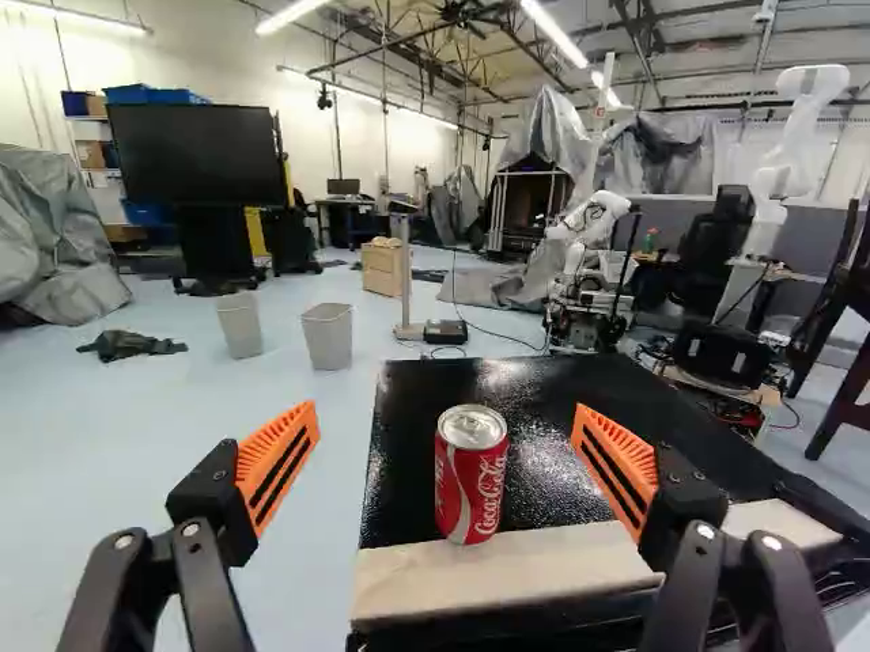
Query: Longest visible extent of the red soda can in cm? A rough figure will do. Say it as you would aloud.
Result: twelve centimetres
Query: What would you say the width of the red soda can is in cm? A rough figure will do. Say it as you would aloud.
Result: six centimetres
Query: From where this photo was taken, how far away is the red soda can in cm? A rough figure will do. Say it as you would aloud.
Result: twenty-five centimetres
